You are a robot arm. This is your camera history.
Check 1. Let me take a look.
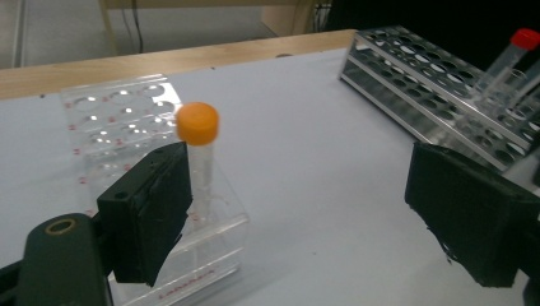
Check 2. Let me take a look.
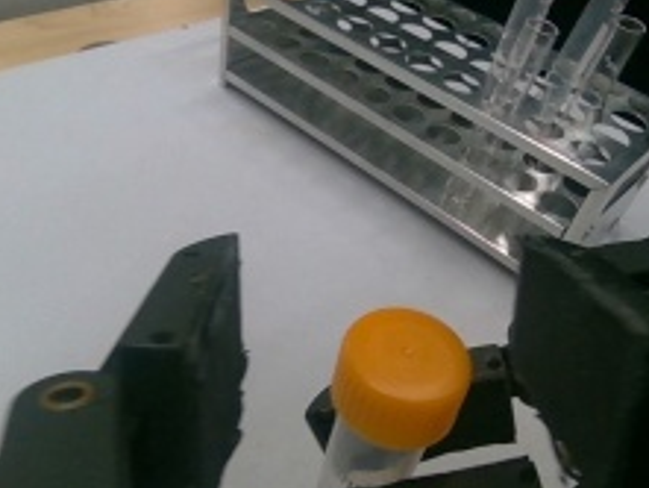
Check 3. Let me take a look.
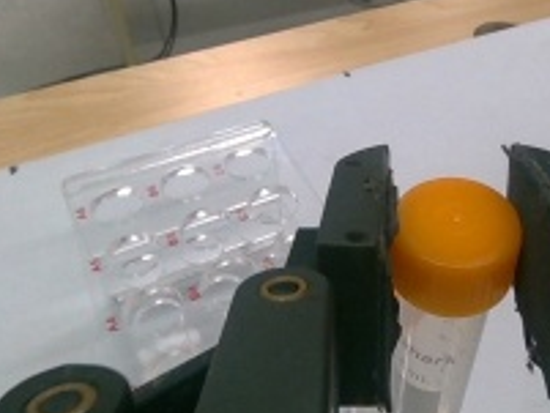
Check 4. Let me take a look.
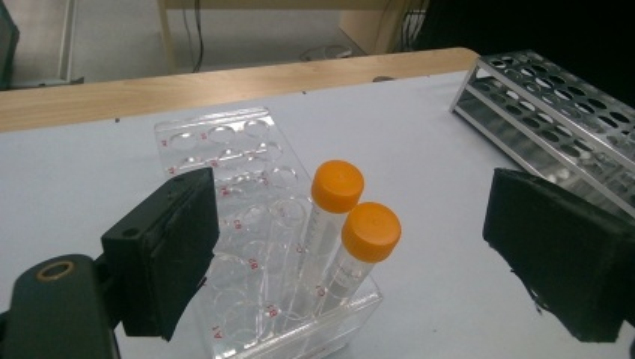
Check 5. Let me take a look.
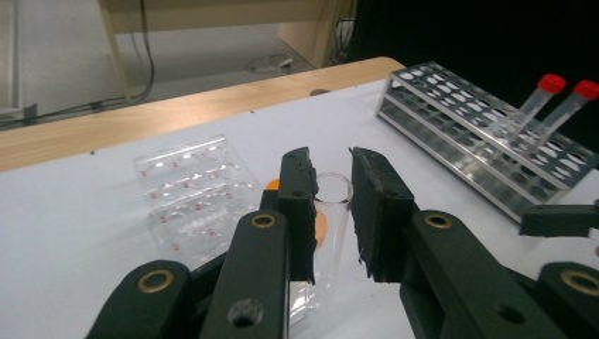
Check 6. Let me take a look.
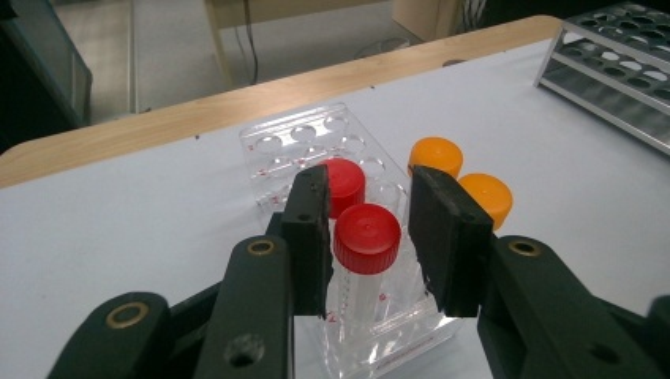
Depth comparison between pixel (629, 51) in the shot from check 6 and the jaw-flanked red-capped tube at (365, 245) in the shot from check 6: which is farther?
Pixel (629, 51) in the shot from check 6.
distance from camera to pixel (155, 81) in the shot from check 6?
174.5 cm.
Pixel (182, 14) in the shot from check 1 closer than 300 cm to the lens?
Yes.
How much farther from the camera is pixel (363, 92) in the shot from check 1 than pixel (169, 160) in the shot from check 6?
6.9 cm.
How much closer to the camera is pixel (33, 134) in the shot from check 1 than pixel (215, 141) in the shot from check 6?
7.3 cm.
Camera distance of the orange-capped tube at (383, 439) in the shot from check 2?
10.5 cm.
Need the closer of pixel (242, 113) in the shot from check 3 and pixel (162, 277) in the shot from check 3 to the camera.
Pixel (162, 277) in the shot from check 3.
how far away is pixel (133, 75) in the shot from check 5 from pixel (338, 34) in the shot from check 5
119.3 cm.
